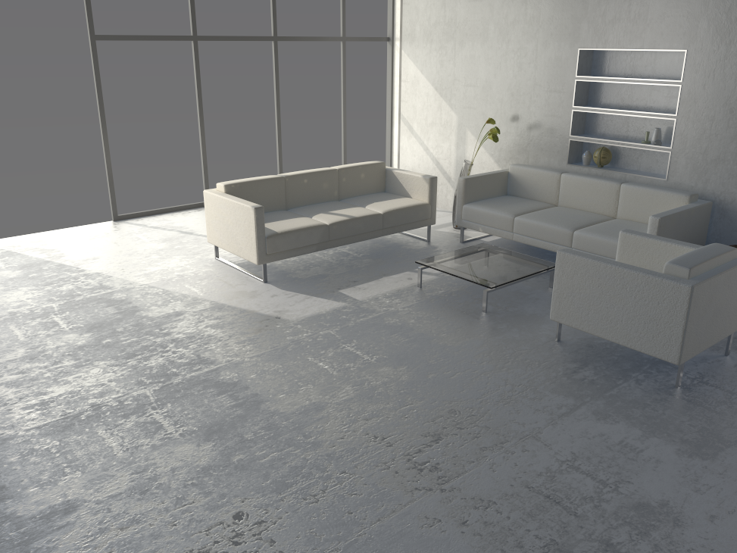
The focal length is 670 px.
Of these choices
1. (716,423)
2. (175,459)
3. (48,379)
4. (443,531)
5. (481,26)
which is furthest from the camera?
(481,26)

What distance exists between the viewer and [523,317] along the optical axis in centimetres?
447

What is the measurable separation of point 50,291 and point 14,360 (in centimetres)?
117

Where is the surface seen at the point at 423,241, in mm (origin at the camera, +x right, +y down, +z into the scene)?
(500, -322, 6155)

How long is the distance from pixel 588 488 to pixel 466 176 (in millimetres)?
3670

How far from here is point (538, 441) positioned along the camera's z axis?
10.1 ft

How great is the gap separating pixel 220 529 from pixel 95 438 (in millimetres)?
930

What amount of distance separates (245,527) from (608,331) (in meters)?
2.26

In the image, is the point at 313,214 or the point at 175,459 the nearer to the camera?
the point at 175,459

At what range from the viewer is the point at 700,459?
2946mm

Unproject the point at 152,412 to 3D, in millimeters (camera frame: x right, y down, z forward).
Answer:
(-1064, 670, 3306)

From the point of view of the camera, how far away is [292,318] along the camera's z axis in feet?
14.5

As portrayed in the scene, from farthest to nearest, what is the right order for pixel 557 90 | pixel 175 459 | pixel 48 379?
pixel 557 90, pixel 48 379, pixel 175 459

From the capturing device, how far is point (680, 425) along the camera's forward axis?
321cm

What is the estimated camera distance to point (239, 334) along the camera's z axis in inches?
165

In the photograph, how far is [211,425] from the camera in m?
3.20

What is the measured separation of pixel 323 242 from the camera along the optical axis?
5.34 m

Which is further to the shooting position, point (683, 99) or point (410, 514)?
point (683, 99)

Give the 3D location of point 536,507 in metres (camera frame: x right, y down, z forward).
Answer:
(0.66, 0.91, 2.64)

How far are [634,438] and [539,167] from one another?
3.43 metres

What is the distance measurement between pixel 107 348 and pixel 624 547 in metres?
2.99

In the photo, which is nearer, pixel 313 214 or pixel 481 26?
pixel 313 214

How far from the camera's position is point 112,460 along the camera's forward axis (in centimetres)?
293
